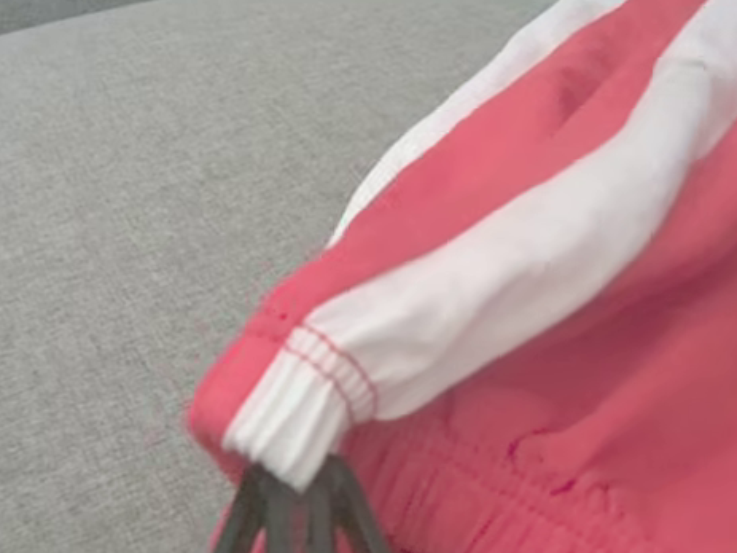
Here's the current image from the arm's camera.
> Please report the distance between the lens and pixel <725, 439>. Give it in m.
It's about 0.129 metres away.
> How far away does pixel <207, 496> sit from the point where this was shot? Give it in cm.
It's about 16.3 centimetres away.
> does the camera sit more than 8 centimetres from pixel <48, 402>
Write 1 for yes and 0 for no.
1
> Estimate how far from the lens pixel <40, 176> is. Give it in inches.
Around 9.3 inches.
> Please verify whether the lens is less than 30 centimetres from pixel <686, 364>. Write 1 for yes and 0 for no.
1
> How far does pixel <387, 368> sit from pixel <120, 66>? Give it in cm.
It comes to 22.3 centimetres.
